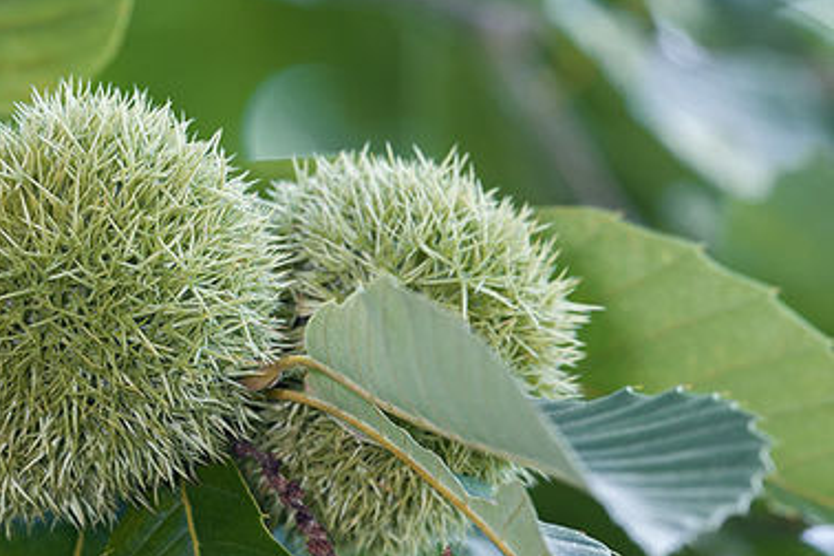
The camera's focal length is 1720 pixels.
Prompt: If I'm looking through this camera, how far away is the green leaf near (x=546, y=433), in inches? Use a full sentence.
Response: The green leaf near (x=546, y=433) appears at a camera distance of 7.8 in.

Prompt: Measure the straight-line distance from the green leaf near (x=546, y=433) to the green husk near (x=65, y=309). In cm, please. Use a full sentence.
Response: The vector from the green leaf near (x=546, y=433) to the green husk near (x=65, y=309) has a length of 7.3 cm.

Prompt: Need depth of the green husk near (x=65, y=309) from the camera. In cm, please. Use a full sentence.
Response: The range from the camera to the green husk near (x=65, y=309) is 23.9 cm.

